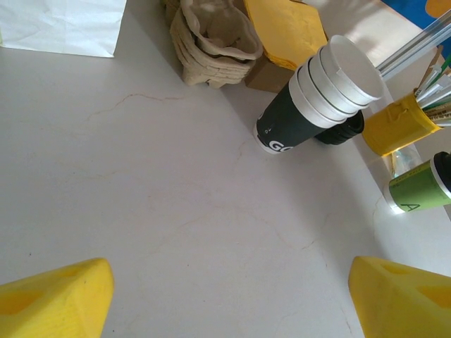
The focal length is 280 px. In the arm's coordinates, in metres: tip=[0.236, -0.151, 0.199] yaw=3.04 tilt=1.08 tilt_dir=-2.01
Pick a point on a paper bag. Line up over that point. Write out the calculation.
Paper bag: pixel (82, 27)
Where the gripper would land: (115, 308)
Offset right in the image ~ -0.093 m
Offset up in the image ~ 0.254 m
Image right, in the arm's axes = (cos(yaw), sin(yaw)) = (cos(3.04), sin(3.04)) = (-0.995, 0.101)
Image up, in the arm's axes = (-sin(yaw), cos(yaw)) = (-0.101, -0.995)
Move = offset right * image right + offset up * image up = -0.093 * (-0.995, 0.101) + 0.254 * (-0.101, -0.995) = (0.067, -0.262) m
New position = tip + move = (0.236, -0.151) + (0.067, -0.262) = (0.303, -0.413) m
Distance to move = sqrt(0.067**2 + (-0.262)**2) = 0.270 m
Already lined up (within 0.02 m)? 0.270 >= 0.02, so no
